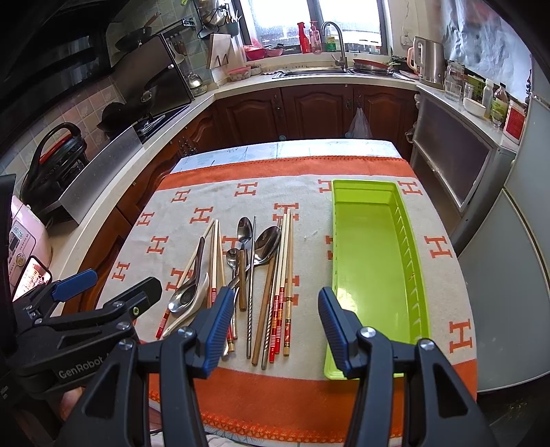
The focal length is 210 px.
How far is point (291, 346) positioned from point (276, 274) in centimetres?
10.5

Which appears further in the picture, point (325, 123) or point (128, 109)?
point (325, 123)

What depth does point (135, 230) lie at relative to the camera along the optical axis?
433mm

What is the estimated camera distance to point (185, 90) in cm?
79.4

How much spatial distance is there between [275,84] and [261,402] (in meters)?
1.15

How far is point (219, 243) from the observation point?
0.35m

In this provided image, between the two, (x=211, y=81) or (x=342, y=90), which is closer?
(x=342, y=90)

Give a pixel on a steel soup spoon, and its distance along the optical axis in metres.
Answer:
(186,292), 0.306 metres

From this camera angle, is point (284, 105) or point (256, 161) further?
point (284, 105)

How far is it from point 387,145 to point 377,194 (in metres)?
0.26

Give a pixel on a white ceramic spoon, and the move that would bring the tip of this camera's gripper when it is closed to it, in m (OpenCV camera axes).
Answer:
(187, 313), offset (-0.130, 0.074, 0.146)

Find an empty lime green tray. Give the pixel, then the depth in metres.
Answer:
(370,261), 0.285 metres

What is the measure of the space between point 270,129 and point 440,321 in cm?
113.2

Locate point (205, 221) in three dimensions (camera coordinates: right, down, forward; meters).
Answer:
(-0.140, -0.031, 0.403)

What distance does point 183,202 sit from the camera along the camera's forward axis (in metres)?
0.46

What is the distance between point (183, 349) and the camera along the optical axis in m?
0.07

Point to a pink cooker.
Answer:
[24, 237]

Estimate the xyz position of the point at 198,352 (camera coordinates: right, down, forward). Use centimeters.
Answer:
(-3.1, 4.6, 7.1)

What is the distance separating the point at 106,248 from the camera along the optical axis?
41.4 cm

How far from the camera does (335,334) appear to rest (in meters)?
0.08

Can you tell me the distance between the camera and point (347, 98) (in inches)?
33.40

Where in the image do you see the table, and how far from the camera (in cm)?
[292, 148], 53.2 cm
